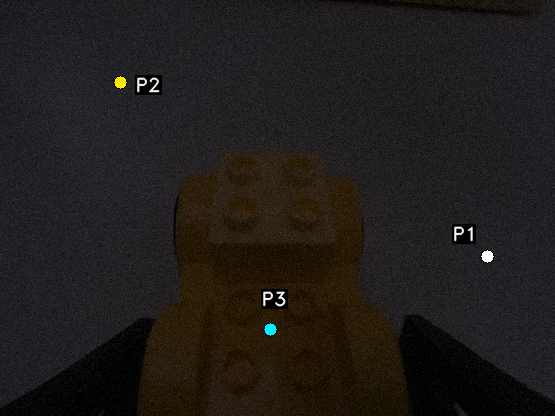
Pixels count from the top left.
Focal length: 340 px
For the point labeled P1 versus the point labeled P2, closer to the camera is the point labeled P1.
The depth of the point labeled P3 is 8.8 cm.
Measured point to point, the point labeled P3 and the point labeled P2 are 19.0 cm apart.
